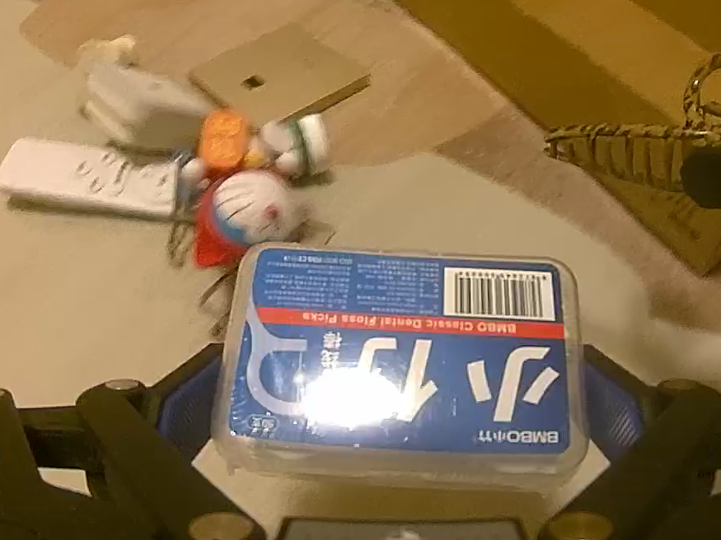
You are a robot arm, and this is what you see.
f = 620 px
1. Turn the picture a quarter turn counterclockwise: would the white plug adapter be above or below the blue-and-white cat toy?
below
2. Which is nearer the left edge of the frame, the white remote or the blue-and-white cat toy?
the white remote
